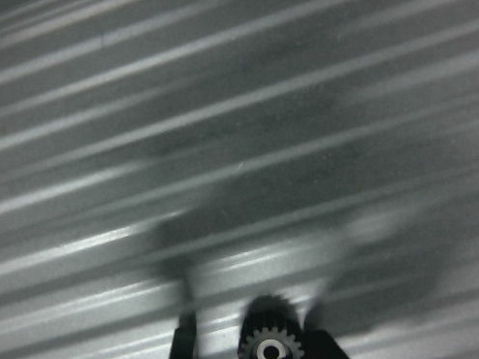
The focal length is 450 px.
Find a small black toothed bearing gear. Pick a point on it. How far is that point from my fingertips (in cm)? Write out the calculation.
Where the fingertips would meet: pixel (251, 354), depth ≈ 16.0 cm
Small black toothed bearing gear: pixel (271, 356), depth ≈ 14.8 cm
Forward = object depth - fingertip depth = 14.8 - 16.0 = -1.2 cm
Right of the fingertips ≈ 0.6 cm
Down from the fingertips ≈ -0.4 cm
Straight-line distance = sqrt(forward^2 + right^2 + down^2) = sqrt((-1.2)^2 + 0.6^2 + (-0.4)^2) = 1.4 cm
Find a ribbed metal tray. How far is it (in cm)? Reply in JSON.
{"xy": [240, 129], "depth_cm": 14.2}
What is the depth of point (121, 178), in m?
0.148
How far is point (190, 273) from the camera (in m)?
0.150
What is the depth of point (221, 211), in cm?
14.7
